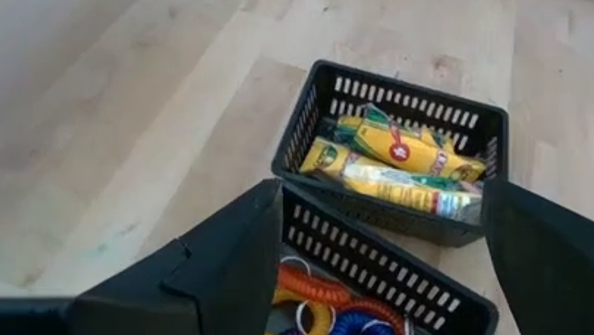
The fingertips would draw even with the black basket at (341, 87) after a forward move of 0.27 m.
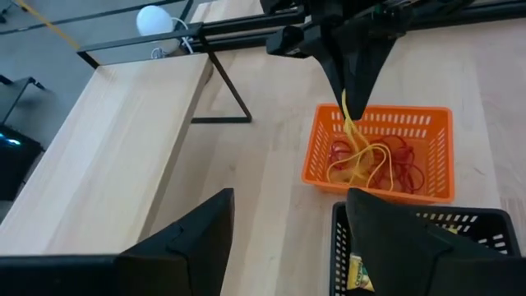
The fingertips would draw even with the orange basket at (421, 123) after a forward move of 0.22 m.
